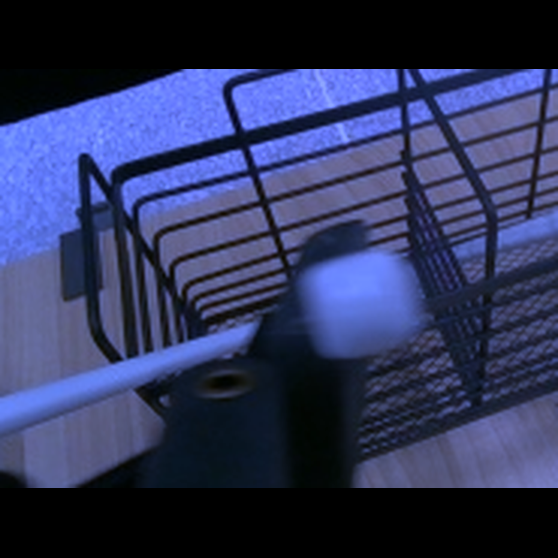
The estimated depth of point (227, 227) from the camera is 37 centimetres.
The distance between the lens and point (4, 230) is 132 centimetres.
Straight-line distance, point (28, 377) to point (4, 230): 105 centimetres.
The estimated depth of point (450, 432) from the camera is 28 centimetres.
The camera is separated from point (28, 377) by 34 centimetres.
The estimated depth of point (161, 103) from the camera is 143 centimetres.
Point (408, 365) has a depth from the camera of 29 centimetres.
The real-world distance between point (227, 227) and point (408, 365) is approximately 13 centimetres.
